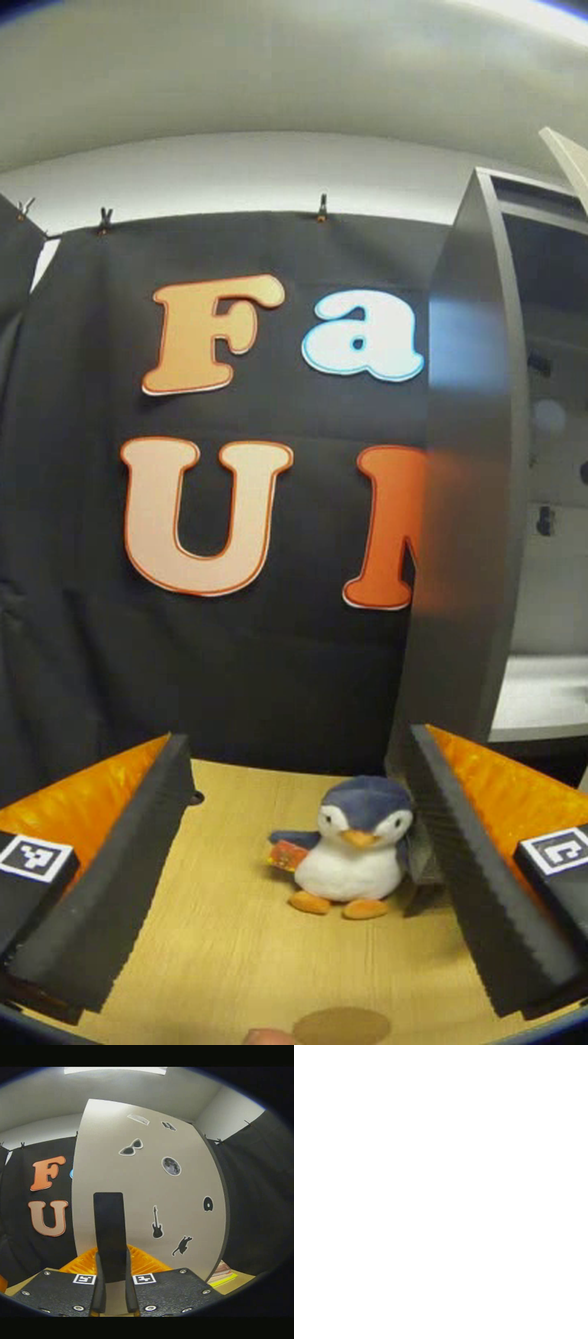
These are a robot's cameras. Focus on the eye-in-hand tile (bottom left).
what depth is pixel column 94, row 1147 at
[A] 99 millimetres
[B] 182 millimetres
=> B
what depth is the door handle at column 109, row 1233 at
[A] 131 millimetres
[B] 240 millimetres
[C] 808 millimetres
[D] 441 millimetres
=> A
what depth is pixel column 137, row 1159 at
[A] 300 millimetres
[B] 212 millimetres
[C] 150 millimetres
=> B
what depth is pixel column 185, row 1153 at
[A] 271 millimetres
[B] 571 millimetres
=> A
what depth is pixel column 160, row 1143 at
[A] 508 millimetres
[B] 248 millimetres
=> B
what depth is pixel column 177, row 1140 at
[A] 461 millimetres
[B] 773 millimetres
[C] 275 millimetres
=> C
